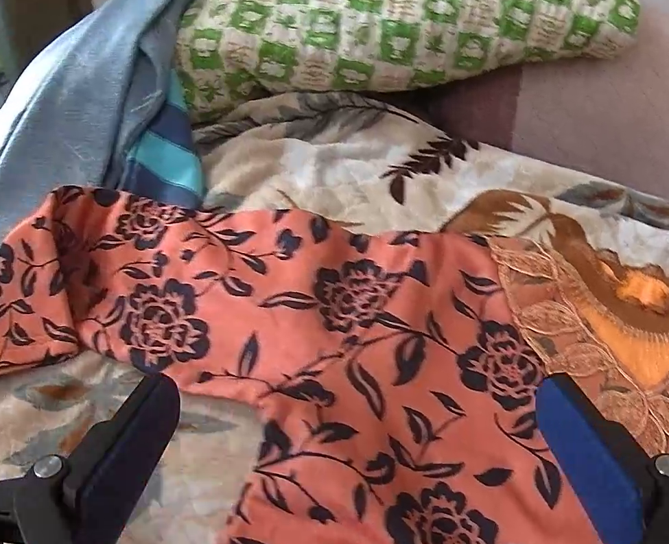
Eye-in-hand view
What's the camera's distance to the mauve cushion seen at 631,113?
(1) 37.2 cm
(2) 19.7 cm
=> 1
Which is the more faraway one, the point at 46,25 or the orange blouse seen at 391,470?
(1) the orange blouse seen at 391,470
(2) the point at 46,25
=> 2
Compare the depth of the floral blanket seen at 322,154 and the point at 241,490. Which is farther?
(1) the point at 241,490
(2) the floral blanket seen at 322,154
=> 2
Estimate the camera's range to the green checked pillow seen at 398,3.
(1) 71.0 cm
(2) 33.9 cm
=> 2
